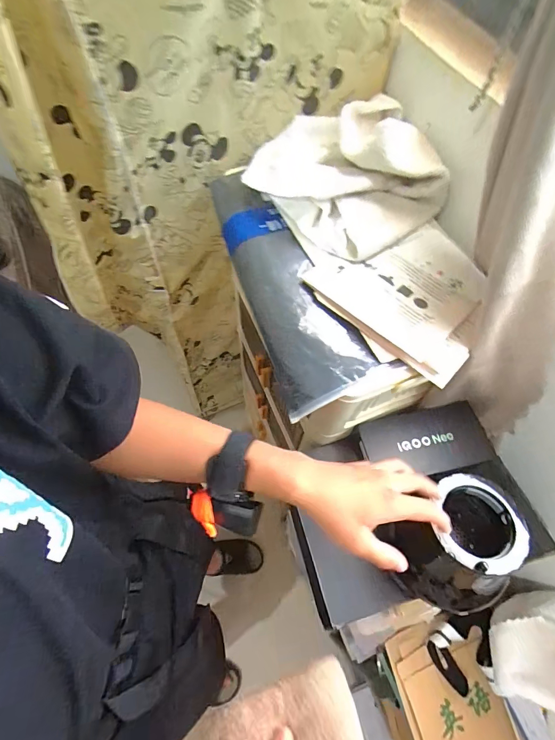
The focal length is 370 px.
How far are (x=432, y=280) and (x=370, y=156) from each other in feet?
0.601

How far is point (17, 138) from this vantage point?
1.286 ft

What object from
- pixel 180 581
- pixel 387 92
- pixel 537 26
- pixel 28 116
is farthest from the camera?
pixel 387 92

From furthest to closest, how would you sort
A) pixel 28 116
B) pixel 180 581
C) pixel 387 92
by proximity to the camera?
pixel 387 92 → pixel 180 581 → pixel 28 116

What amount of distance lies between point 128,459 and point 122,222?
389 mm

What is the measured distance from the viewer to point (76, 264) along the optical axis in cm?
55.7

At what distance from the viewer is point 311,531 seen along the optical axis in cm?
47.5

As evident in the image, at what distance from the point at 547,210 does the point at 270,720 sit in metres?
0.520

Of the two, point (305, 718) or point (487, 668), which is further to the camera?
point (487, 668)

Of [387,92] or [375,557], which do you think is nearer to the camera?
[375,557]

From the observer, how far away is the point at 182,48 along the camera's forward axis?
0.393 m

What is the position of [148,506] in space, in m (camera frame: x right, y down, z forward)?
(-0.159, 0.169, 0.452)

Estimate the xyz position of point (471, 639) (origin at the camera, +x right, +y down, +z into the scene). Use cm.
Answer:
(32.0, 44.3, 60.2)

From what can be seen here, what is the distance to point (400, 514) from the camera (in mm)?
322

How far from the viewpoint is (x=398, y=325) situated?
0.431 meters

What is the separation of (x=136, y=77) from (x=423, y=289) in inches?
16.12

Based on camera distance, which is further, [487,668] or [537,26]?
[487,668]

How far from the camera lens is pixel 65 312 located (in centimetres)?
28.4

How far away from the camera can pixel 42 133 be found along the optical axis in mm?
383

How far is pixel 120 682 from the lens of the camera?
35.3 cm

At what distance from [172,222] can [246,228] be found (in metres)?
0.169

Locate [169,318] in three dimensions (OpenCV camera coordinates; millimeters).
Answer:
(-235, -113, 793)

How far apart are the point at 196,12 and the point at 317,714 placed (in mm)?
684
